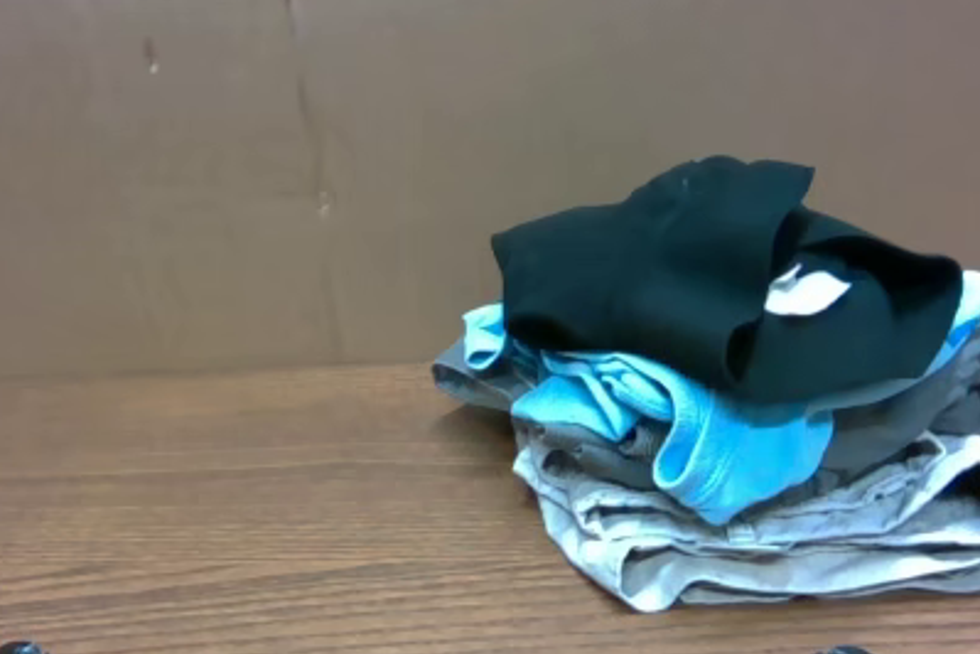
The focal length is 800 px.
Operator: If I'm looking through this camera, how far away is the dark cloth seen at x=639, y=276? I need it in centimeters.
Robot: approximately 37.8cm
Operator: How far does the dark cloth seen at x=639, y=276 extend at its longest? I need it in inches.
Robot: approximately 8.4in
